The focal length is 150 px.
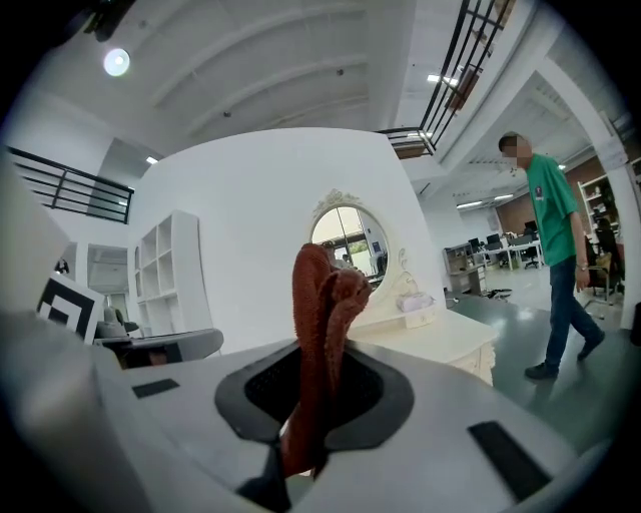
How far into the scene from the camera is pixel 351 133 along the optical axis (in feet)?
3.06

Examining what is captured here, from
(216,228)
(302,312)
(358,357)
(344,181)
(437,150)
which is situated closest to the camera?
(358,357)

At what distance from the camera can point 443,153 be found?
1944 mm

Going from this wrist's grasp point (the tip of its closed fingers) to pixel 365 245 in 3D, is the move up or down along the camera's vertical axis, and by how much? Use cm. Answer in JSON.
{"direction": "up", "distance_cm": 12.6}

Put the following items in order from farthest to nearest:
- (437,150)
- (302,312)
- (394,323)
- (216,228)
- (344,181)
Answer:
(437,150) > (216,228) > (344,181) > (394,323) > (302,312)

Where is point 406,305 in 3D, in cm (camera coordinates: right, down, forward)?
(42.1, 23.1, 67.7)

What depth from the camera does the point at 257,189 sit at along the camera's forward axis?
3.245ft

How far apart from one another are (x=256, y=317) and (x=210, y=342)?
89.6 cm

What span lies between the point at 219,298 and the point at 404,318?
47.92 inches

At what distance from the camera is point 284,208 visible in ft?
3.03

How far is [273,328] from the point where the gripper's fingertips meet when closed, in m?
0.92

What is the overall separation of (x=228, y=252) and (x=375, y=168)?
3.794 ft

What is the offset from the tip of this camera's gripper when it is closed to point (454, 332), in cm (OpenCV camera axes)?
(54.4, 24.5, 35.3)

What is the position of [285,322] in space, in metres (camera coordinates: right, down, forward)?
(-0.213, 0.388, 0.870)

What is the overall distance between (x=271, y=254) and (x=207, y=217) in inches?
28.76

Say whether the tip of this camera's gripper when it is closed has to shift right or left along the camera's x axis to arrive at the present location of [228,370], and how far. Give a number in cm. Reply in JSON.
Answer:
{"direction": "left", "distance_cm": 3.4}

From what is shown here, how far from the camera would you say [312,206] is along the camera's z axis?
0.89m

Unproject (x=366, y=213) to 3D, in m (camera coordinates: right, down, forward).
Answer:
(0.267, -0.264, 0.861)

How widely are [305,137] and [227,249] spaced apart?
1031mm

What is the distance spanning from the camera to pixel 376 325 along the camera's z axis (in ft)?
2.49

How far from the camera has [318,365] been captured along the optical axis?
0.08 meters

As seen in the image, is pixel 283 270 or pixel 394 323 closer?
pixel 394 323

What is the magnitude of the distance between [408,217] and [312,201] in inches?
22.67

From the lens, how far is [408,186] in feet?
2.73

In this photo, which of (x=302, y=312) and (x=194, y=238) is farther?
(x=194, y=238)

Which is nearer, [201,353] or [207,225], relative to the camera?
[201,353]

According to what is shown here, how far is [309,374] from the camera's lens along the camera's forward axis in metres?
0.08
